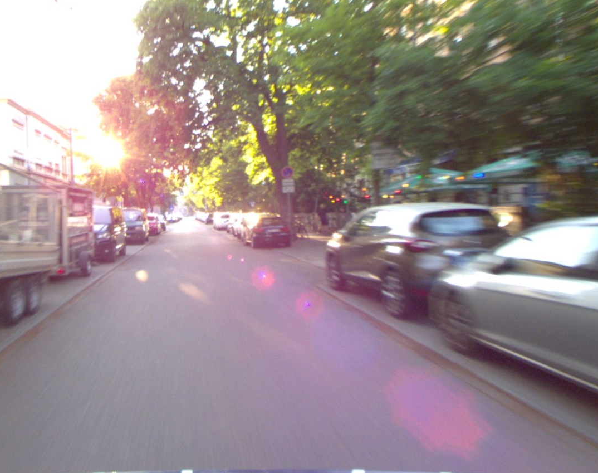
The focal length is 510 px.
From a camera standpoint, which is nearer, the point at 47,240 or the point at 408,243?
the point at 408,243

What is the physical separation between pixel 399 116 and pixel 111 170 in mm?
25023

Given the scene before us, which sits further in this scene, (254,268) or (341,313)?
(254,268)

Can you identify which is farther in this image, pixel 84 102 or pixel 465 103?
pixel 84 102

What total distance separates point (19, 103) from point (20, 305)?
3143 cm

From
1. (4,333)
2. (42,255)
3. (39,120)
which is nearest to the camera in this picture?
(4,333)

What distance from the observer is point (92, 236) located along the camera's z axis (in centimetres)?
1334

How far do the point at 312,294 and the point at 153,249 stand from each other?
1509cm

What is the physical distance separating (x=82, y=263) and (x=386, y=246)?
7.68m

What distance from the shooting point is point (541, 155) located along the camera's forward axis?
11.9 metres

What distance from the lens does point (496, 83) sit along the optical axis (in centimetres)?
1148

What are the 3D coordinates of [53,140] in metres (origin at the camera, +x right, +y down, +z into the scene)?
(-21.71, -8.38, 40.74)

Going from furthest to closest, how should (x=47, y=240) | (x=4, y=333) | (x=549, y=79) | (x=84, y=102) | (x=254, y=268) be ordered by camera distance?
(x=84, y=102) → (x=254, y=268) → (x=549, y=79) → (x=47, y=240) → (x=4, y=333)

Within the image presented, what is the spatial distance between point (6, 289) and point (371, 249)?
5512 mm

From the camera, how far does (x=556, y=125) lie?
36.8ft

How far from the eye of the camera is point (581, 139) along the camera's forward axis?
11.0 meters

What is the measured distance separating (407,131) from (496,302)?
6.74 meters

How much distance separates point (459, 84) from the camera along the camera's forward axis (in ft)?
38.0

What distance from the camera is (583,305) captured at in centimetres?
401

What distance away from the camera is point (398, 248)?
7.33m

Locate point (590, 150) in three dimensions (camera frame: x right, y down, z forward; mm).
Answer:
(5309, -1673, 11136)

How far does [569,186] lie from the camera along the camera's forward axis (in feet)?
40.7

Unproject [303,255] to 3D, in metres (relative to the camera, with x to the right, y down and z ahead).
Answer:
(-0.10, 0.71, 18.97)
